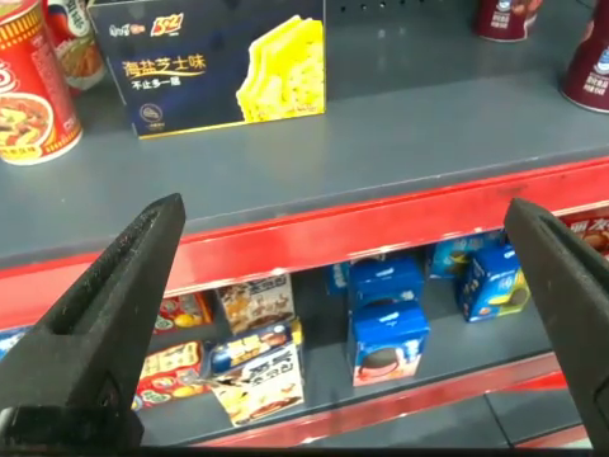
A straight line from the surface at (277, 57) to the surface at (298, 338) would be 0.32 m long.
Of the surface at (434, 307) and the surface at (277, 57), the one with the larger depth is the surface at (434, 307).
The camera sees the surface at (458, 255) at a depth of 0.68 m.
The range from the camera to the surface at (298, 338) is 0.50 m.
The direct distance between the surface at (486, 199) and the surface at (388, 127) works out to 0.10 m.
In terms of distance to the camera, between the surface at (467, 297) and the surface at (388, 127) the larger belongs to the surface at (467, 297).
The surface at (486, 199) lies at roughly 0.31 m from the camera.
